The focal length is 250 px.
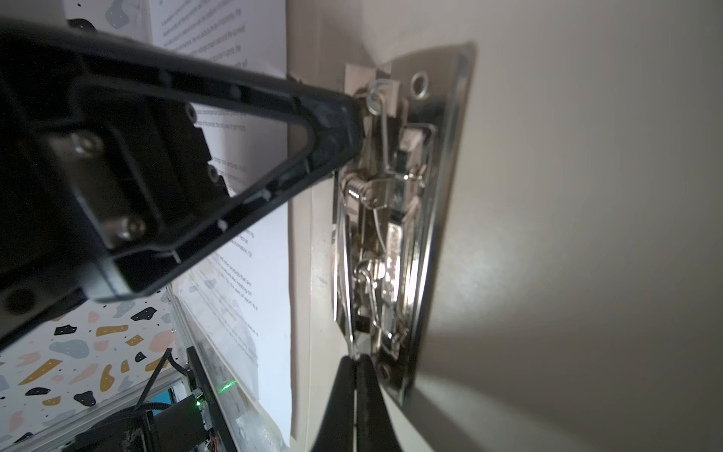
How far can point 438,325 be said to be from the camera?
0.07m

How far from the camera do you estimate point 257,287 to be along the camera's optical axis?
0.507 ft

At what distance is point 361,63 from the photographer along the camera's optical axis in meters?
0.07

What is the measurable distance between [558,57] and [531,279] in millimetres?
38

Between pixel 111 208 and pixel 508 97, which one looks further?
pixel 111 208

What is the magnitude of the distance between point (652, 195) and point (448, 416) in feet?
0.23

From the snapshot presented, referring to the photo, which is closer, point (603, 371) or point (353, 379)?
point (603, 371)

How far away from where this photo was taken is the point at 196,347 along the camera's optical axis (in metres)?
0.40

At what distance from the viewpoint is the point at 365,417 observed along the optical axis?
0.214 feet

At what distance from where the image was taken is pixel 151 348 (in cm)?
61.0

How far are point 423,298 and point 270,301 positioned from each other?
0.340ft

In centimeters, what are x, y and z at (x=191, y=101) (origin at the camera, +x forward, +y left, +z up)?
(6.6, 4.3, 3.0)

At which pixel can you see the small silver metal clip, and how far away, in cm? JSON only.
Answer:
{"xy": [391, 234], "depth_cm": 7.7}

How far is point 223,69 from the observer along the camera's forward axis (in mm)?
64

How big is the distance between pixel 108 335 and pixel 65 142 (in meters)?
0.71

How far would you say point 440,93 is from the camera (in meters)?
0.06

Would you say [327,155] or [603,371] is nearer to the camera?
[603,371]

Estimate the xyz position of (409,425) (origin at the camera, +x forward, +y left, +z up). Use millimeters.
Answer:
(89, -19, -67)
